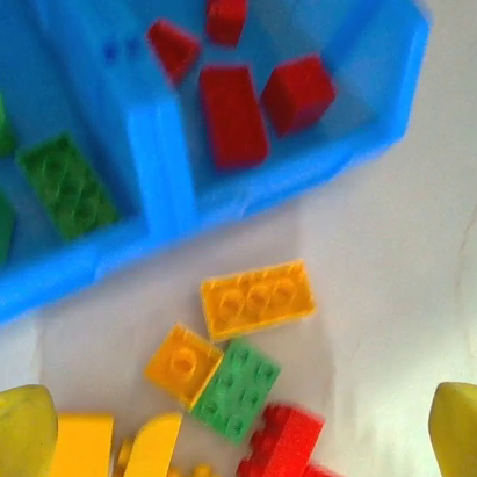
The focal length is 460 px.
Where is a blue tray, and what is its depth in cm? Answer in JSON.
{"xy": [16, 1], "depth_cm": 29.7}
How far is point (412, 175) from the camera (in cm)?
33.6
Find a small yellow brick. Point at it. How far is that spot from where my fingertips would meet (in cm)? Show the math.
Where the fingertips would meet: at (242, 408), depth ≈ 9.4 cm
Small yellow brick: at (248, 302), depth ≈ 26.0 cm
Forward = object depth - fingertip depth = 26.0 - 9.4 = 16.6 cm
Right of the fingertips ≈ 0.6 cm
Down from the fingertips ≈ 0.1 cm
Total distance = sqrt(forward^2 + right^2 + down^2) = sqrt(16.6^2 + 0.6^2 + 0.1^2) = 16.6 cm
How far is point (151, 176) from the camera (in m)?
0.199
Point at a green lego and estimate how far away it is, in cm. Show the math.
Location: (230, 404)
Opposite edges: (215, 430), (260, 351)
Size in the image = sqrt((260 - 215)^2 + (430 - 351)^2) = 91 px
True size ≈ 4.7 cm
Distance from the camera = focal length * true size / size in the image = 460 * 4.7 / 91 = 23.8 cm
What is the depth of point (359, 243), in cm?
31.0
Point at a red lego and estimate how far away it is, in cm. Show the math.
Location: (300, 93)
Opposite edges: (283, 64), (313, 123)
Size in the image = sqrt((313 - 283)^2 + (123 - 64)^2) = 66 px
True size ≈ 4.4 cm
Distance from the camera = focal length * true size / size in the image = 460 * 4.4 / 66 = 30.7 cm
